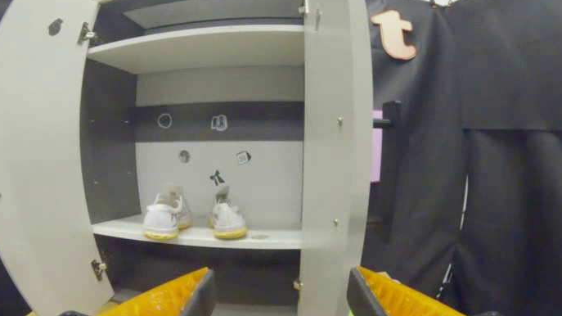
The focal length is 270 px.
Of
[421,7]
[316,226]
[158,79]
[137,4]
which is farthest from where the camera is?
[421,7]

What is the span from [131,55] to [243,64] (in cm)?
30.7

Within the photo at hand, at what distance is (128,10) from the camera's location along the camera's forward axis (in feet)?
1.64

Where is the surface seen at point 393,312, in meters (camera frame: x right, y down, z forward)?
(0.052, 0.079, 0.092)

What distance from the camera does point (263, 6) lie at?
0.58m

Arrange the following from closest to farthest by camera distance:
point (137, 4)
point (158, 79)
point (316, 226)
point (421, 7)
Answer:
point (316, 226) → point (137, 4) → point (158, 79) → point (421, 7)

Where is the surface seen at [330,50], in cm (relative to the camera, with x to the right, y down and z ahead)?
(5.1, -12.6, 24.5)

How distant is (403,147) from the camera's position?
3.200 feet

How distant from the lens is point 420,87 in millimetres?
946

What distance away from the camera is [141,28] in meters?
0.63

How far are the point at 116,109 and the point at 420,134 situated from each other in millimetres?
1083

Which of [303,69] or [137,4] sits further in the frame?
[303,69]

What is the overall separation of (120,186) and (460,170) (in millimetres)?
1268

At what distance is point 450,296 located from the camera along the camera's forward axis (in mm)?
933

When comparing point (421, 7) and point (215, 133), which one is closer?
point (215, 133)

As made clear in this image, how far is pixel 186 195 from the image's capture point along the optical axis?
737 mm

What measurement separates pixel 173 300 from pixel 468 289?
1295 millimetres

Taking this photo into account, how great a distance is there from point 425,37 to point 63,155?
4.388 ft

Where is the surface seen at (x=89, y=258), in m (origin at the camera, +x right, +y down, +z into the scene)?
(-0.417, 0.238, 0.413)

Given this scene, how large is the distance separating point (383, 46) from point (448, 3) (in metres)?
0.49

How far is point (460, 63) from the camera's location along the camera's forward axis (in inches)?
34.86

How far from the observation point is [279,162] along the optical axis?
28.95 inches

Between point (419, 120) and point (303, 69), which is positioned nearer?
point (303, 69)
